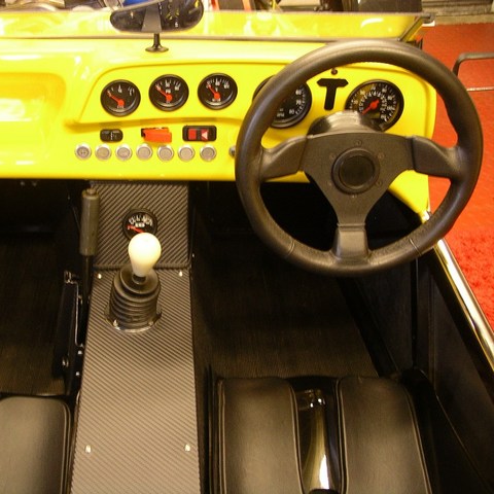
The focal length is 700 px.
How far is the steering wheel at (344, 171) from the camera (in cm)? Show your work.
Endpoints: (234, 156), (482, 156)
True size ≈ 33.6 cm
Size in pixels = 482 - 234 = 248 px
Depth = focal length × true size / size in pixels = 700 × 33.6 / 248 = 94.8 cm
